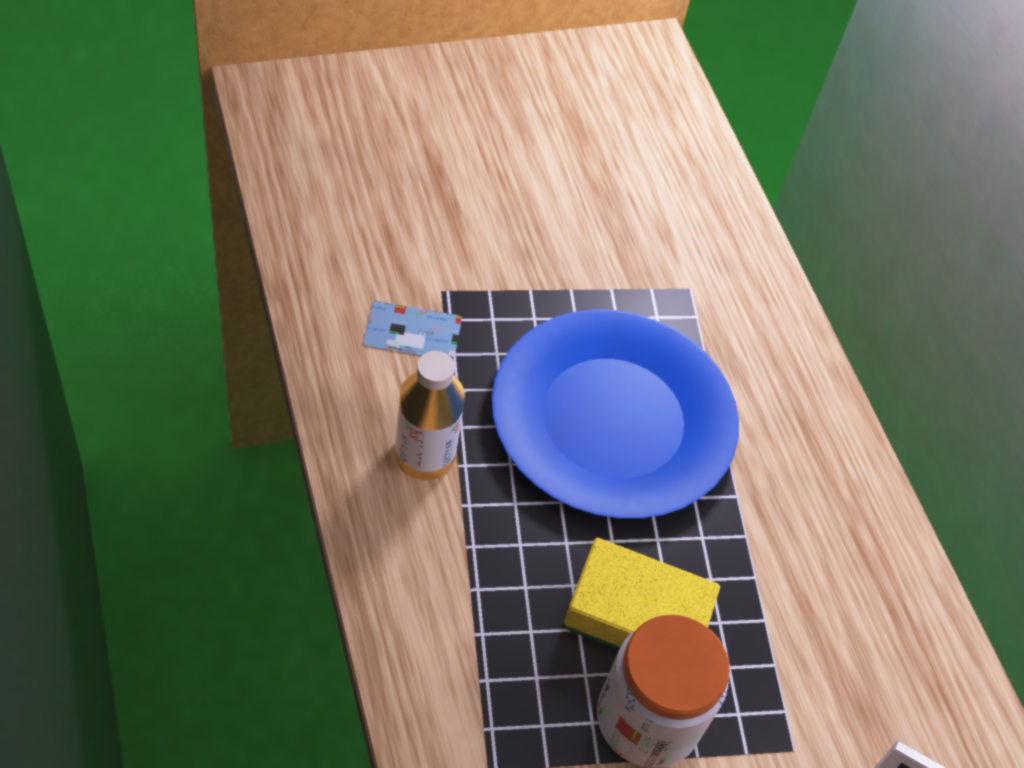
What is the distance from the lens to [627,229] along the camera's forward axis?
4.676 feet

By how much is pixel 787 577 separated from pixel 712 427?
6.10 inches

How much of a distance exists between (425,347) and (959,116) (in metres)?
0.680

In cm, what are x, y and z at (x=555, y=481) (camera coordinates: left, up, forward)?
(-3.8, -8.6, 122.6)

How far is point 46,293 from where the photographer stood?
7.328 feet

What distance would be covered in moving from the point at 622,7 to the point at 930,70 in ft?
1.176

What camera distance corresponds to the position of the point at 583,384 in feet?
4.270

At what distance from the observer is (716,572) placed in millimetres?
1209

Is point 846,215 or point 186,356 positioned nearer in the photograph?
point 846,215

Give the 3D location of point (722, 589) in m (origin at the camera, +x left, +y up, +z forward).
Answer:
(-0.181, -0.177, 1.200)

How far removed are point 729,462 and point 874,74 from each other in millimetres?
681

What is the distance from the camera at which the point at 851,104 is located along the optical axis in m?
1.768

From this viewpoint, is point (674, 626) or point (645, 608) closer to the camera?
point (674, 626)

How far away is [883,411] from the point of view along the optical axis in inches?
71.52

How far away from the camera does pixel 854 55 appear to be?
174.1 cm

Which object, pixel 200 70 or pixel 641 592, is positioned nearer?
pixel 641 592

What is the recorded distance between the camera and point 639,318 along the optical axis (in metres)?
1.338

